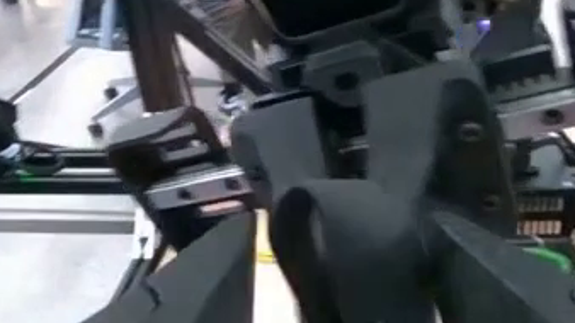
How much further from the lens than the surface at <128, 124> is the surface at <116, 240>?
168.9 centimetres.

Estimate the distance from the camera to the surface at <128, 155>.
19.5 centimetres.

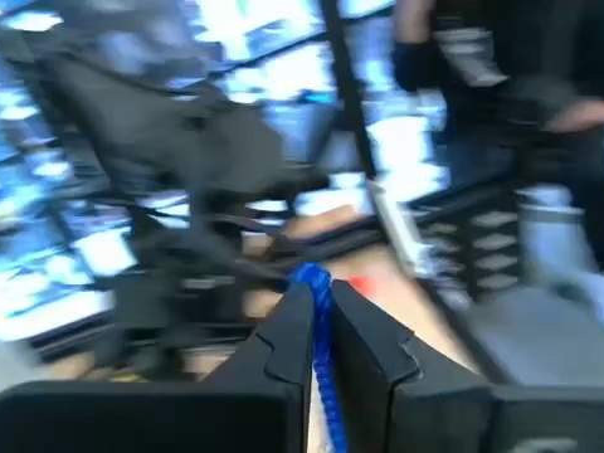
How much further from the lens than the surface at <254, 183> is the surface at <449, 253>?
45.0 centimetres.

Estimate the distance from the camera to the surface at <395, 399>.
5.8 centimetres.

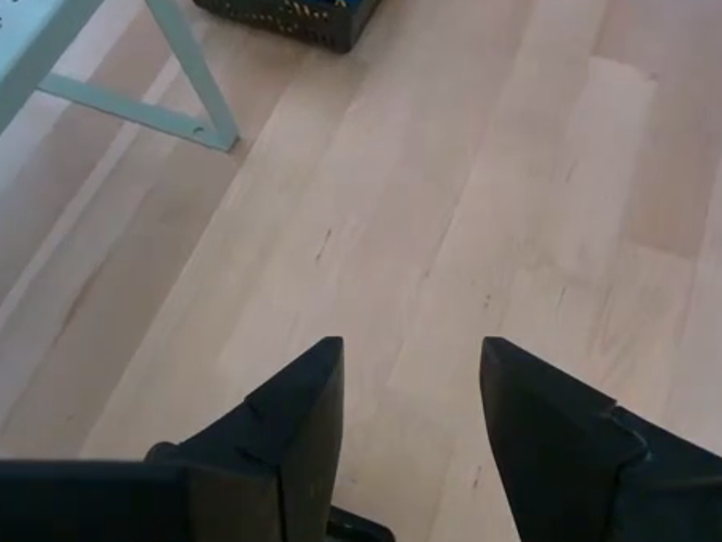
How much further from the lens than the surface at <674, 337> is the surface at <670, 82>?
6.2 centimetres.

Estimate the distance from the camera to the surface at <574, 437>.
6.7 centimetres.

